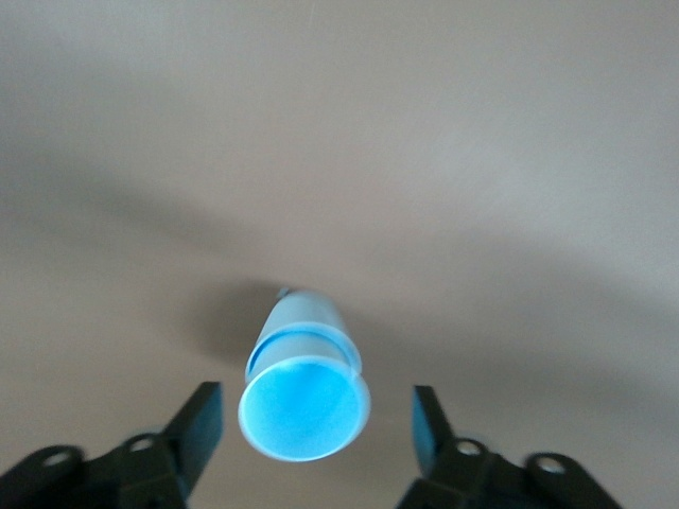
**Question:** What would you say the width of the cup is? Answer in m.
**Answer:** Approx. 0.068 metres

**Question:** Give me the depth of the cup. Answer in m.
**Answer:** Approx. 0.244 metres

